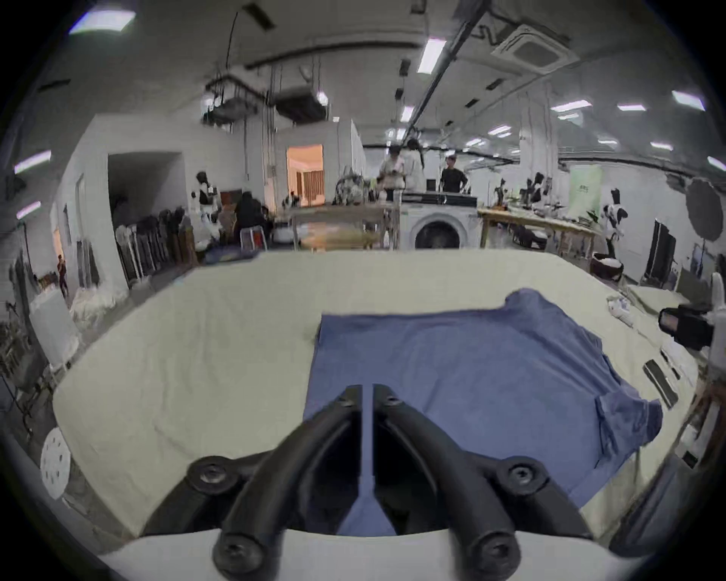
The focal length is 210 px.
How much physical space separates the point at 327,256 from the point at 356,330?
1.844 ft

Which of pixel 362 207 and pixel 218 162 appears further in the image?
pixel 218 162

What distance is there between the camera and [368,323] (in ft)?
1.492

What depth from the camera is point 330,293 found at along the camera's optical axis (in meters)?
0.608

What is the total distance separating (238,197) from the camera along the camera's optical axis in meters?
4.584

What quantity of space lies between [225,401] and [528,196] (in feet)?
18.023

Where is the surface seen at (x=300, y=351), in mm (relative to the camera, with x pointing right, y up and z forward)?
(-120, -115, 386)

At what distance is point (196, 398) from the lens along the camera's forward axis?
258 mm

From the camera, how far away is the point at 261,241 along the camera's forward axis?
10.743 feet

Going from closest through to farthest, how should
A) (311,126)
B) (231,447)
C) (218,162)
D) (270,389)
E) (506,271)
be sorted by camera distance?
(231,447) < (270,389) < (506,271) < (218,162) < (311,126)

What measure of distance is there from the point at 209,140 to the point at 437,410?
6.348m

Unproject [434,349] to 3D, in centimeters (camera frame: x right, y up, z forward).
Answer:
(13.7, -11.2, 39.0)

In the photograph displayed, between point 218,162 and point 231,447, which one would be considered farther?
point 218,162

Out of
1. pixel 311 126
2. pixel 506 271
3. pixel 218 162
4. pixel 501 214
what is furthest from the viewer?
pixel 311 126

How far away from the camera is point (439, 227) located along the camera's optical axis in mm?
1486

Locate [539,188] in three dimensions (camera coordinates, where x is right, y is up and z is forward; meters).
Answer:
(3.417, 1.983, 2.936)

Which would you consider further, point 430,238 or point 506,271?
point 430,238

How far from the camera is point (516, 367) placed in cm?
32.2

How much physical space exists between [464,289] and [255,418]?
2.035ft

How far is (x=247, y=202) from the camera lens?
9.879 ft

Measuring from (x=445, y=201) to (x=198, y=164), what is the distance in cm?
530.1

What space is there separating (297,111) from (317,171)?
6.426 feet

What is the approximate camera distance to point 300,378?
32.9cm
